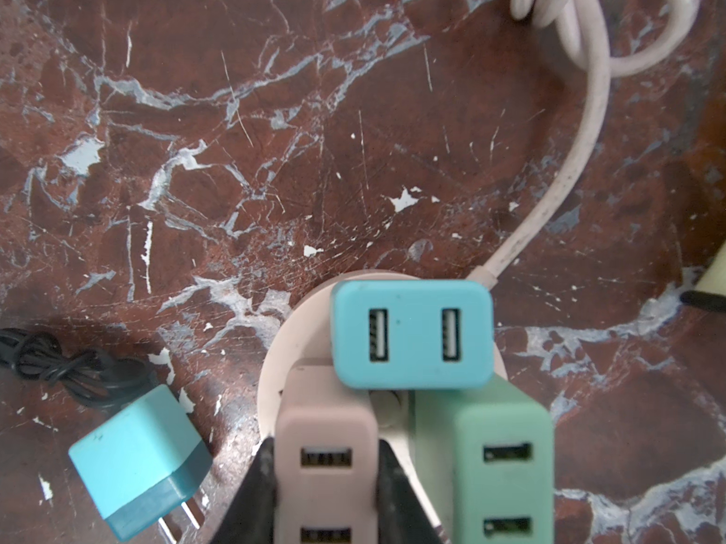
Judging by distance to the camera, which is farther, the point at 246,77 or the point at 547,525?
the point at 246,77

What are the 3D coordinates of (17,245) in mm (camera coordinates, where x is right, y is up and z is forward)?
(-171, 13, 135)

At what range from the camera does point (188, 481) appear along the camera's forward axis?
0.12 meters

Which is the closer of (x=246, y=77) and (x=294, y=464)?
(x=294, y=464)

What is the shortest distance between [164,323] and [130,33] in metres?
0.13

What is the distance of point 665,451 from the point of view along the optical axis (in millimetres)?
174

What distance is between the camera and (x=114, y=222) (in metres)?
0.14

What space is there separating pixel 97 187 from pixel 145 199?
2.4 cm

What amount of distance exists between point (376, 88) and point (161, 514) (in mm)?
200

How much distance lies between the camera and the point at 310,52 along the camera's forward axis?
0.487 feet

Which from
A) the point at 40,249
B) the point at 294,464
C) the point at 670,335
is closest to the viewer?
the point at 294,464

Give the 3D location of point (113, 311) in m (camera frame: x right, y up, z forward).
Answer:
(-0.124, -0.018, 0.141)

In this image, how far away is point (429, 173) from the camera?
0.16 metres

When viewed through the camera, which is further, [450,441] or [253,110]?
[253,110]

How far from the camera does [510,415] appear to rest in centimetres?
8.5

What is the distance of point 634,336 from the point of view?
17.0cm

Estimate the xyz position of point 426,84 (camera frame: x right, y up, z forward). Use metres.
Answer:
(0.029, 0.083, 0.155)

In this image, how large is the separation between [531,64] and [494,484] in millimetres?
167

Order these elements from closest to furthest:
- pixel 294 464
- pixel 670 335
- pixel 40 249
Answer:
pixel 294 464
pixel 40 249
pixel 670 335

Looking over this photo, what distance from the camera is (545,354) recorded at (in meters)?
0.17

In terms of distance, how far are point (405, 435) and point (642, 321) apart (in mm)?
130

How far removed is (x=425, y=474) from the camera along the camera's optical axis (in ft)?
0.35

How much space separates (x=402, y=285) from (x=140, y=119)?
15.0 centimetres
